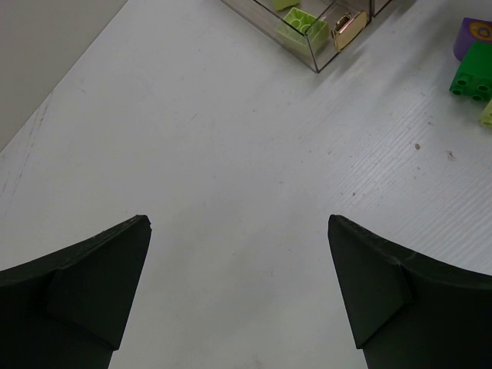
The photo places the purple brick at x=475, y=30 at a depth of 24.9 cm.
Along the gripper's pointing direction, the green brick at x=472, y=81 lies ahead of the fingertips by 14.3 cm.
The purple brick at x=475, y=30 lies to the gripper's right.
Lining my fingers up with the green brick at x=472, y=81 takes a sideways move of 19.2 cm right.
